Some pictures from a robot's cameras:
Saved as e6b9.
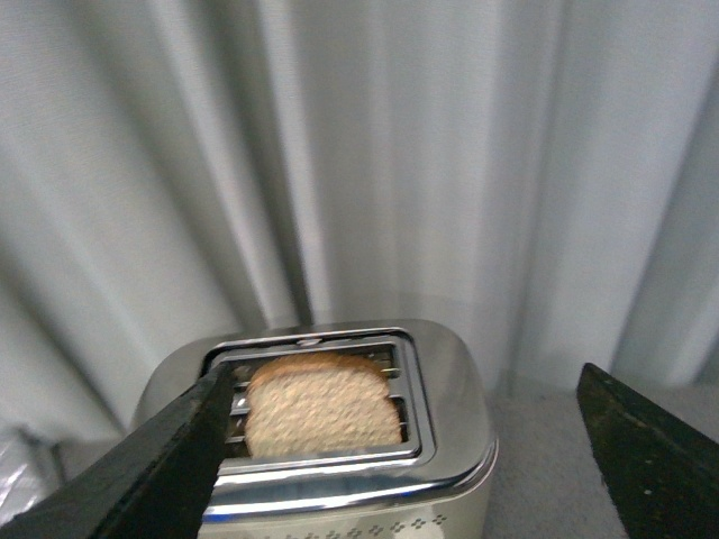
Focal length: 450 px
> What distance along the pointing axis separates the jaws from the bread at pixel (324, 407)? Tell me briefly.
0.148 m more.
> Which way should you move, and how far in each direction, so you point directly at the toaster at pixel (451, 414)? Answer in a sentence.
Move 0.054 m right and 0.166 m down to align with the toaster at pixel (451, 414).
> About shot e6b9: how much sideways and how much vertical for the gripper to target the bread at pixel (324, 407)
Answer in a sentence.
The move is 0.033 m left and 0.168 m down.
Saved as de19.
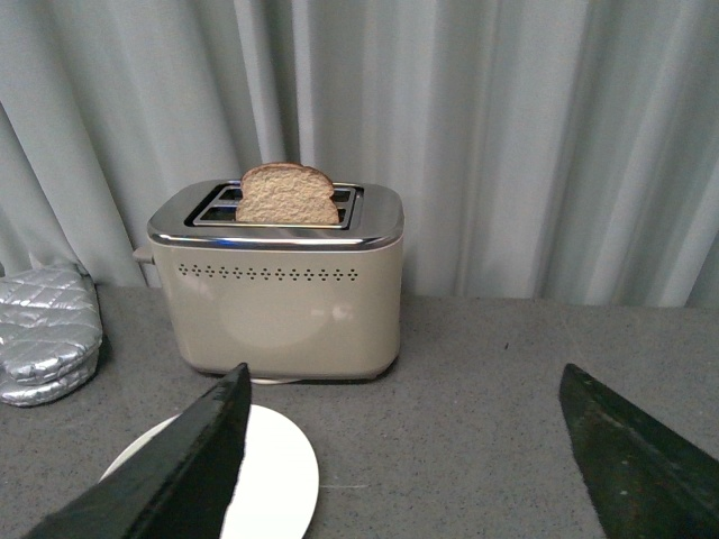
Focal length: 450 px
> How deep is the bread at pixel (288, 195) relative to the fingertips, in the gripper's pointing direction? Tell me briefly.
About 0.342 m, forward only.
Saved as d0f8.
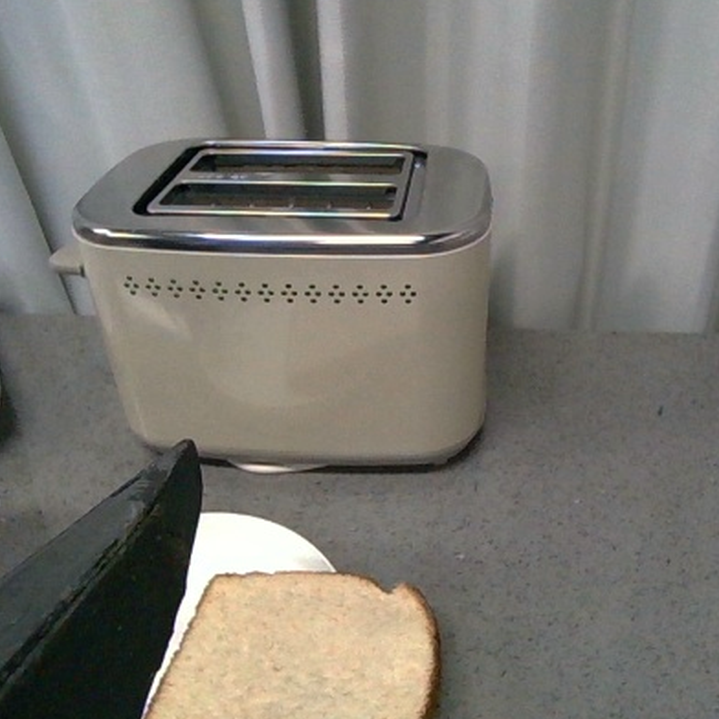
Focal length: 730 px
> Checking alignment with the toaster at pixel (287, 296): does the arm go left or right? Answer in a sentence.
That's left.
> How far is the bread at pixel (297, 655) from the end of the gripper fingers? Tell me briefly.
0.300 m, roughly.
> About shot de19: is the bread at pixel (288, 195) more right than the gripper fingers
nope
